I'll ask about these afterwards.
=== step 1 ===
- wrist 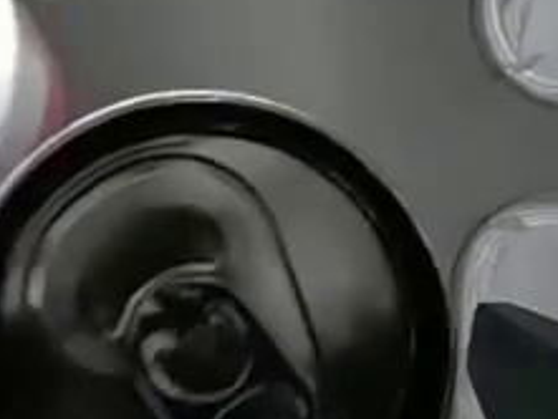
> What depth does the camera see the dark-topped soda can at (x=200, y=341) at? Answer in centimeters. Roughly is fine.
10 cm
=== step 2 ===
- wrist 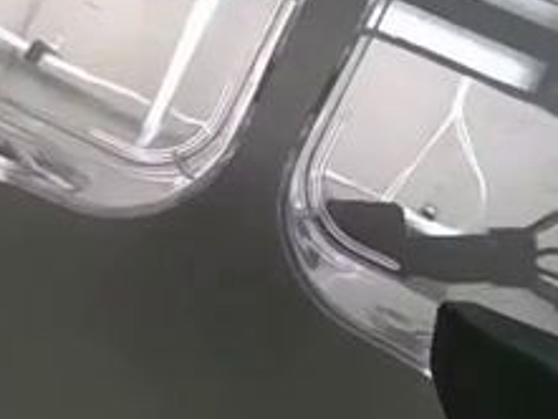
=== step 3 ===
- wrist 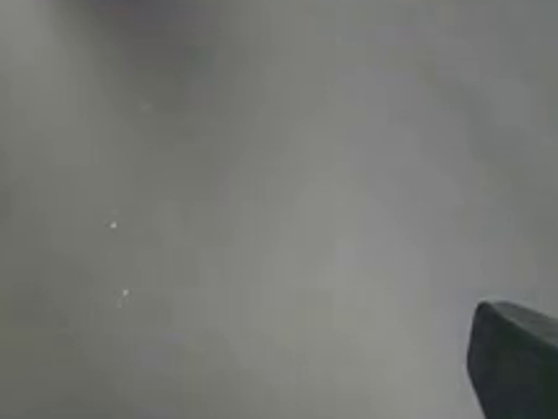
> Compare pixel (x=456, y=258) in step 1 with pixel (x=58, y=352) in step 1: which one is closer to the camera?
Pixel (x=58, y=352) in step 1
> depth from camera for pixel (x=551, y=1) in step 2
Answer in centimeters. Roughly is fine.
30 cm
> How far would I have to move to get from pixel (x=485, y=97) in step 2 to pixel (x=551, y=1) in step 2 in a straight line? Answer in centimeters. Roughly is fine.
4 cm
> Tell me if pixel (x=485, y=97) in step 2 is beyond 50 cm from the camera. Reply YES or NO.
NO
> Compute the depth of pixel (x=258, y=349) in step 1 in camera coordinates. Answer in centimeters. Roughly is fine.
10 cm
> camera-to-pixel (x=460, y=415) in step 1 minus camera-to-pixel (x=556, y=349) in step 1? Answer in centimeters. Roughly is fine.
16 cm
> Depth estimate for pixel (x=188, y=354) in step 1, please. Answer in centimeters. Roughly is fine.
10 cm
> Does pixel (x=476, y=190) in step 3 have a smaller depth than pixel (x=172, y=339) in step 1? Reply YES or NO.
NO
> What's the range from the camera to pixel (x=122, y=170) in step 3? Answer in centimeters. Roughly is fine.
23 cm
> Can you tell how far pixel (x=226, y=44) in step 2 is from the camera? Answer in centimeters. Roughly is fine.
29 cm
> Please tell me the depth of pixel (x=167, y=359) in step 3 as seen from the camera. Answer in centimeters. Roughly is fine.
21 cm
